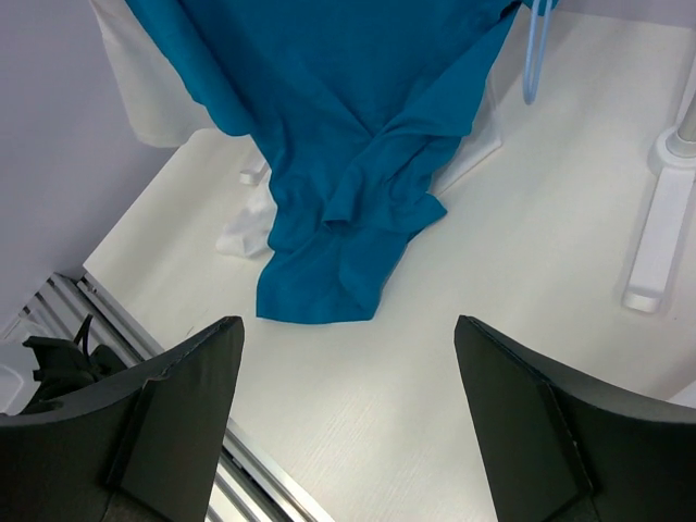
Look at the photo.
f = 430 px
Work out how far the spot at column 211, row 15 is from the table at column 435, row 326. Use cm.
38.2 cm
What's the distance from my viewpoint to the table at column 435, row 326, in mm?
474 mm
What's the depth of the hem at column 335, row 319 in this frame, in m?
0.509 m
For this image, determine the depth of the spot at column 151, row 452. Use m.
0.081 m
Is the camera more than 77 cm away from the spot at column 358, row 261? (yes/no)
no
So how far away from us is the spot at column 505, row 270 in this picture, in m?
0.473 m
